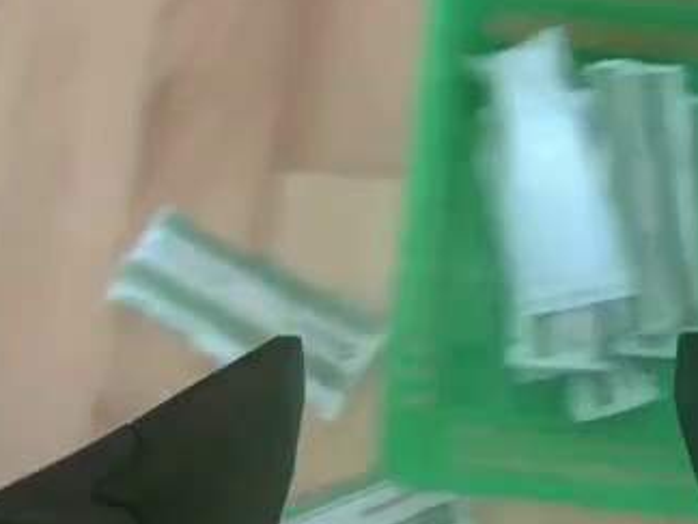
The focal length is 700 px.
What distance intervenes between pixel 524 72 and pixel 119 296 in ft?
0.490

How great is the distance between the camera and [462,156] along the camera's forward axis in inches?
8.97

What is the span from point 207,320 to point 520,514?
0.115 m

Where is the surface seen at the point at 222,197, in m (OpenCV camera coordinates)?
(-0.041, -0.022, 0.242)

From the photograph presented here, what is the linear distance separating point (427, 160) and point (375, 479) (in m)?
0.101

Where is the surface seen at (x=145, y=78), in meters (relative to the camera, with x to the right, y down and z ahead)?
(-0.070, -0.064, 0.253)

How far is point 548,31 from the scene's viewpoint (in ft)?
0.722

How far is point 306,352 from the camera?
226mm

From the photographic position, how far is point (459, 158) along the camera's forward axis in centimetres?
22.8

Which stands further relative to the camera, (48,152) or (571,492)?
(48,152)

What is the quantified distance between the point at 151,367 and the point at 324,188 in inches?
3.15

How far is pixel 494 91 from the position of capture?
22.4cm

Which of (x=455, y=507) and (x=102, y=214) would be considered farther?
(x=102, y=214)

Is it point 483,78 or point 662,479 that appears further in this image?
point 483,78

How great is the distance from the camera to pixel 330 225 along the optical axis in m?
0.235

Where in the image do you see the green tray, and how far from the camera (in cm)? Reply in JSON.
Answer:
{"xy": [630, 199], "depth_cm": 20.8}

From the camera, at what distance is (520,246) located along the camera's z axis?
0.674 ft

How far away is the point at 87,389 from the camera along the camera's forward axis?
0.776 feet
